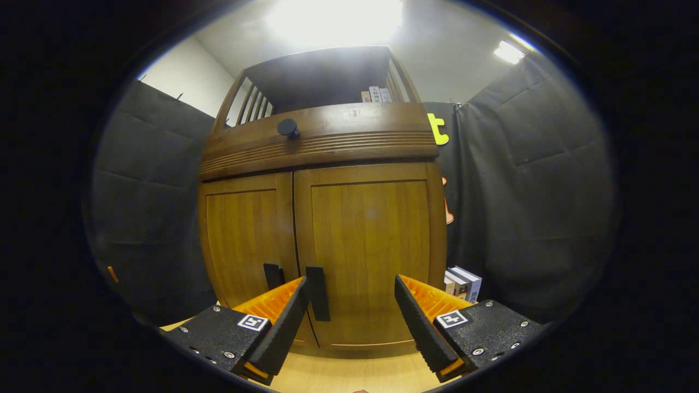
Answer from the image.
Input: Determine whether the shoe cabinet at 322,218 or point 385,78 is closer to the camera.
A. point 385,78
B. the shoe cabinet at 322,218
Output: B.
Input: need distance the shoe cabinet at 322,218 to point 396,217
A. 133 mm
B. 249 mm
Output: A.
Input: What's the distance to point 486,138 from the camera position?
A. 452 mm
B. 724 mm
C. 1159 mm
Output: B.
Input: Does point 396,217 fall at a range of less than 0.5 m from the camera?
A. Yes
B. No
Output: A.
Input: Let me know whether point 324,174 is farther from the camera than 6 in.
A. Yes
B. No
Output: A.
